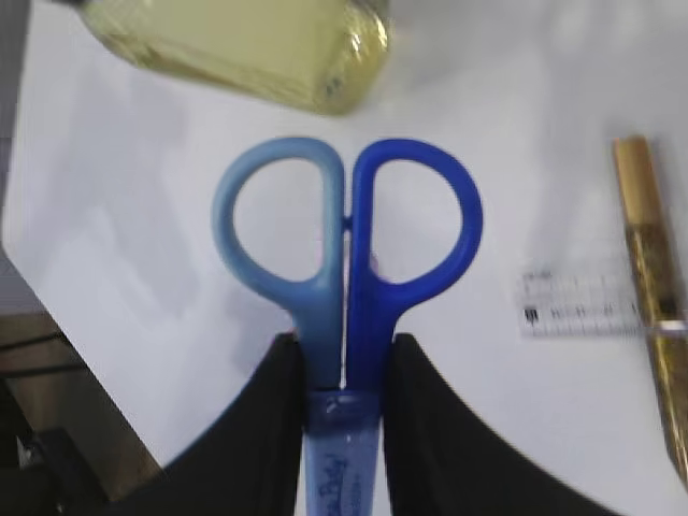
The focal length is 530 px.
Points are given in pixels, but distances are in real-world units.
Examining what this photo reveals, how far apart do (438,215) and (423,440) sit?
19.9 cm

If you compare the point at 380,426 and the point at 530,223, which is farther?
the point at 530,223

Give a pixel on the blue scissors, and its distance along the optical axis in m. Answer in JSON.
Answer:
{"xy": [346, 242], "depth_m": 0.107}

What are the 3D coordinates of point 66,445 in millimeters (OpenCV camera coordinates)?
(-270, 200, 513)

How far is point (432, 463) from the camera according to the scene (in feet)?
0.231

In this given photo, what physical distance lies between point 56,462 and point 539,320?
0.468 meters

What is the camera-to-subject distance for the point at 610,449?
219mm

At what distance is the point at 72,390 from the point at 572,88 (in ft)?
7.136

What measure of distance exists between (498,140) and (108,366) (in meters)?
0.418

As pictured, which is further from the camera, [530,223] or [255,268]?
[530,223]

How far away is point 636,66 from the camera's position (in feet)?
0.690

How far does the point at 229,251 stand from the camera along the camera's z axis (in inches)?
4.22

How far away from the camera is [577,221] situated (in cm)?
22.6

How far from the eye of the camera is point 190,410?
411 millimetres

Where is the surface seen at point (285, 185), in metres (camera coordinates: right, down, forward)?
(-0.039, -0.034, 0.339)

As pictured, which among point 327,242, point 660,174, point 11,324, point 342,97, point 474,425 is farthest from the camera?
point 11,324

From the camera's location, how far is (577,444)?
0.746ft

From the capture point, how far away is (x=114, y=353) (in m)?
0.486
